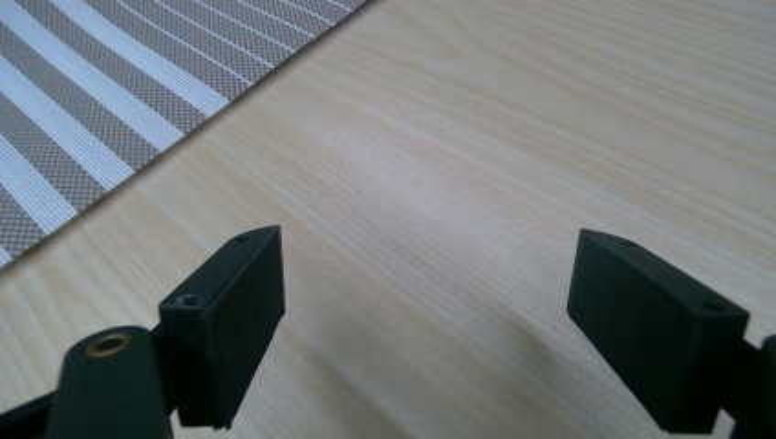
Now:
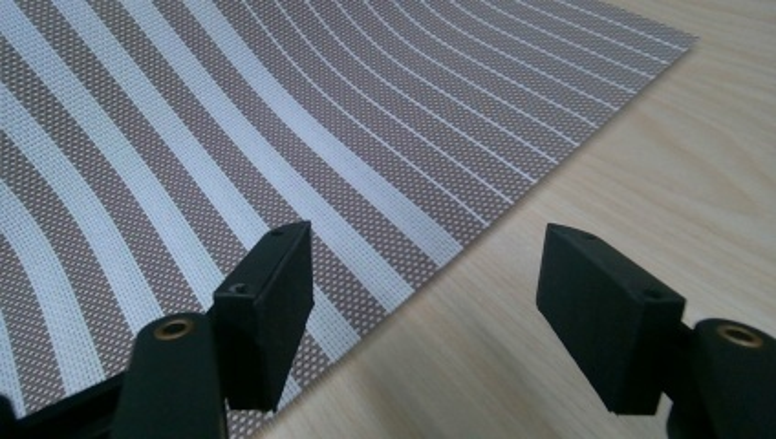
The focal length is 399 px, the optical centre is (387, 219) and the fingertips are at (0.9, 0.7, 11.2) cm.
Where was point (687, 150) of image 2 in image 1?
[419, 23]
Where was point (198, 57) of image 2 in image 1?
out of view
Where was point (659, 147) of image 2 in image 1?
[399, 22]
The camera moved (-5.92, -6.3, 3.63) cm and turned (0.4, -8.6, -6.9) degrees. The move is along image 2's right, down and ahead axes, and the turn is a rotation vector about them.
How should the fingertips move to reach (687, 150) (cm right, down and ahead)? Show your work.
Same point in image 1: (419, 23)
Lens distortion: small
Corrected for the turn = (419, 23) rotated by (-0.4, 8.6, 6.9) degrees = (504, 30)
Shift in x = 504 - 687 = -183 px
Pixels from centre = 504 - 387 = 117 px
Depth = (focal length * move right - pixels from centre * move ahead) / shift = (399 * (-5.92) - 117 * 3.63) / (-183) = (-2362.08 - 424.71) / (-183) = -2786.79 / (-183) = 15.2 cm
Right of the camera ≈ 11.6 cm
Down from the camera ≈ -2.6 cm
Offset = (right, down, depth) - fingertips = (11.6, -2.6, 15.2) - (0.9, 0.7, 11.2) = (10.7, -3.3, 4.0) cm
Between the fingers? no
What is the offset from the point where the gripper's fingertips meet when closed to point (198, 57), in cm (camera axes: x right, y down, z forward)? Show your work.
Same point in image 1: out of view, so can't triangulate
Depth ≈ 19.8 cm
Right of the camera = (x - centre x) * depth / focal length = (198 - 387) * 19.8 / 399 = -9.4 cm
Down from the camera = (y - centre y) * depth / focal length = (57 - 219) * 19.8 / 399 = -8.0 cm
Offset = (right, down, depth) - fingertips = (-9.4, -8.0, 19.8) - (0.9, 0.7, 11.2) = (-10.3, -8.7, 8.6) cm
Between the fingers? no
